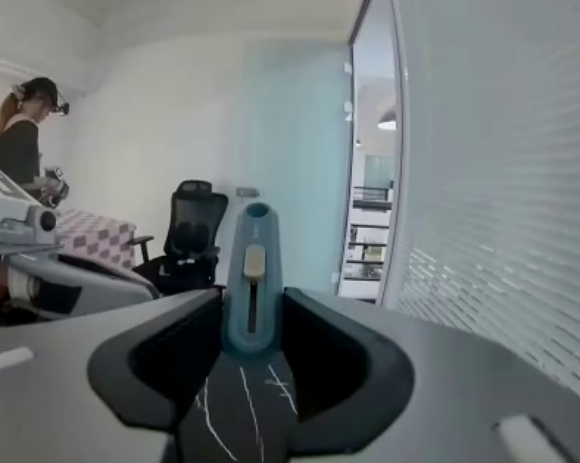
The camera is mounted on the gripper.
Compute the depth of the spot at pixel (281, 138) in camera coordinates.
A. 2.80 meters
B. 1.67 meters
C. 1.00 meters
B

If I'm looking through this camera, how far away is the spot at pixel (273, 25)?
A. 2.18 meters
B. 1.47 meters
B

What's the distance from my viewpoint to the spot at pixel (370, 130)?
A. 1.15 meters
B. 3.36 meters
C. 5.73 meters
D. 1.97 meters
B

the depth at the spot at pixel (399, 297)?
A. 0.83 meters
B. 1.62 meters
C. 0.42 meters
A

